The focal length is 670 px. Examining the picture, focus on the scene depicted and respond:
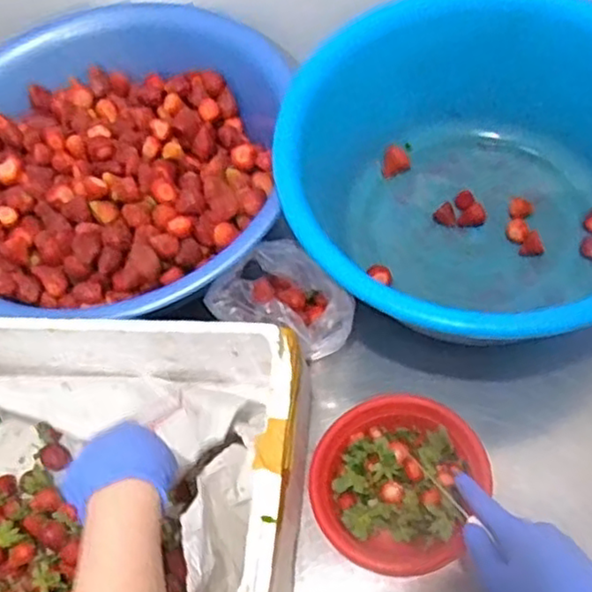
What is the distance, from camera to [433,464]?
58.8 cm

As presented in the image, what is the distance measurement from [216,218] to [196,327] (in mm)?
160

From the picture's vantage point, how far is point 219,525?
21.01 inches

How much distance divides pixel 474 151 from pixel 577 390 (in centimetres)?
28.9

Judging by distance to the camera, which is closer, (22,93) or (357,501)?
(357,501)

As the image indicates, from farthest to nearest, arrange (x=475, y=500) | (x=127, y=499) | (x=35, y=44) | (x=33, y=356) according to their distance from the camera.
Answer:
(x=35, y=44)
(x=33, y=356)
(x=475, y=500)
(x=127, y=499)

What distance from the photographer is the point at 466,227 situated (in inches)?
28.56

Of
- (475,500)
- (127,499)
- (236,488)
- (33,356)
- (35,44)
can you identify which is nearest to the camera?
(127,499)

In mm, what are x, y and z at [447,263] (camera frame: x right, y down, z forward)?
(164, -33, 711)

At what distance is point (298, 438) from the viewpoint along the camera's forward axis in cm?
64.4

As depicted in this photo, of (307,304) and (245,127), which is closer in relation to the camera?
(307,304)

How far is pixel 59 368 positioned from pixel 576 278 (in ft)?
1.718

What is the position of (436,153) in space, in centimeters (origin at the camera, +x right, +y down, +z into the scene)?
(15.9, -15.5, 75.8)

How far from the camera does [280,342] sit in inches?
22.29

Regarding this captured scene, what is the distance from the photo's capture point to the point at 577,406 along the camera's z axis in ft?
2.037

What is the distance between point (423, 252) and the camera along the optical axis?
2.360 feet

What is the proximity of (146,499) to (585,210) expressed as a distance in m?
0.534

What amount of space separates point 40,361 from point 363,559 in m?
0.358

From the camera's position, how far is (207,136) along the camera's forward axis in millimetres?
764

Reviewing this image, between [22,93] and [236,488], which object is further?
[22,93]

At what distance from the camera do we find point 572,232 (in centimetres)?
69.3

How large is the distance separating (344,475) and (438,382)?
14.3 cm

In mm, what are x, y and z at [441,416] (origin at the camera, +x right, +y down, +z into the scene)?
(132, 110, 585)
